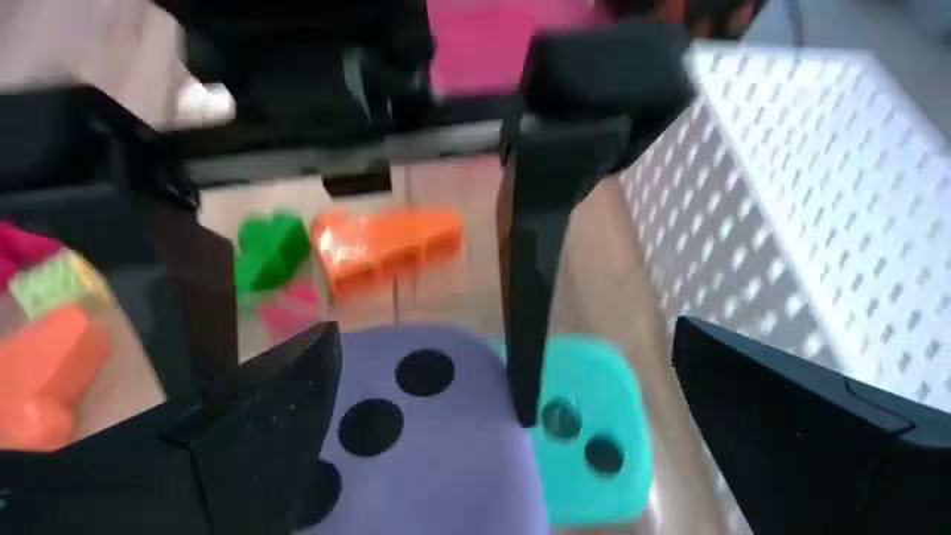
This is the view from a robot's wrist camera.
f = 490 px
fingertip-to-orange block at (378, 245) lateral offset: left: 0.073 meters
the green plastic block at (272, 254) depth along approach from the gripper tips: 0.189 meters
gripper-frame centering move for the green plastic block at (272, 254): left: 0.137 meters, down: 0.044 meters
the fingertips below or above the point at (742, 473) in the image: above
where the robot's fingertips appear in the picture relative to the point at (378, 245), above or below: below
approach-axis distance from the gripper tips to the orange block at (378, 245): 0.205 meters
